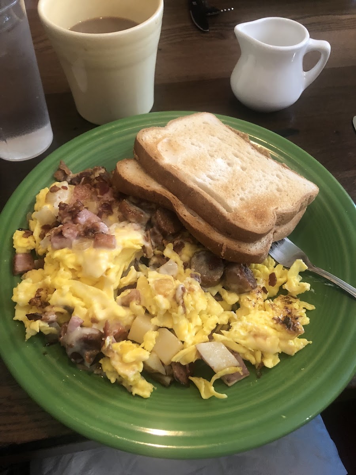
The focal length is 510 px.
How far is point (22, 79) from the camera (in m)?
0.378
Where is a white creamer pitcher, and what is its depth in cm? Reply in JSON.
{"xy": [273, 63], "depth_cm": 40.9}
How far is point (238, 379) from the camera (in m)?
0.313
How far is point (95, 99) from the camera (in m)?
0.407
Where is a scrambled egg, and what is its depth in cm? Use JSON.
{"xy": [159, 301], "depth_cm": 31.7}
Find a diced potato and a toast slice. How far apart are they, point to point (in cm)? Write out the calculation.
Diced potato: pixel (216, 355), depth ≈ 31.6 cm
Toast slice: pixel (190, 220), depth ≈ 35.7 cm
Gap in the image plane ≈ 8.6 cm
Depth gap = 35.7 - 31.6 = 4.1 cm
Straight-line distance = sqrt(gap in the image plane^2 + depth gap^2) = sqrt(8.6^2 + 4.1^2) = 9.5 cm
